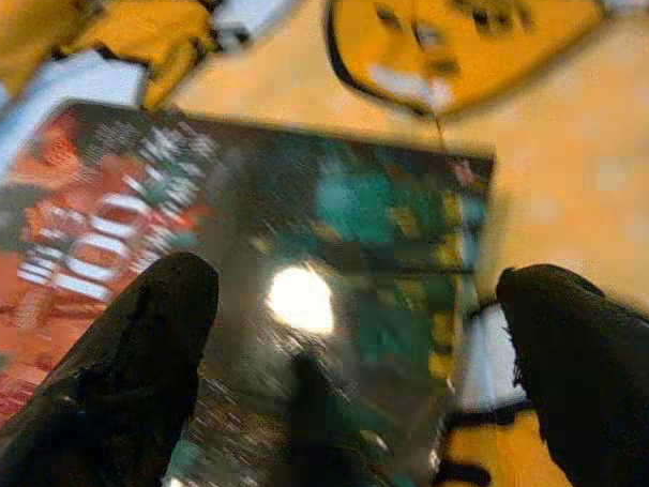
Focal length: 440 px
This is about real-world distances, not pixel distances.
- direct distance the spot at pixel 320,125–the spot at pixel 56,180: 12.2 cm
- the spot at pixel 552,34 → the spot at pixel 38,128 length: 25.3 cm
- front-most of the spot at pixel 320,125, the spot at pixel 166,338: the spot at pixel 166,338
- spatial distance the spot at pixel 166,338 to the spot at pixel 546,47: 20.8 cm
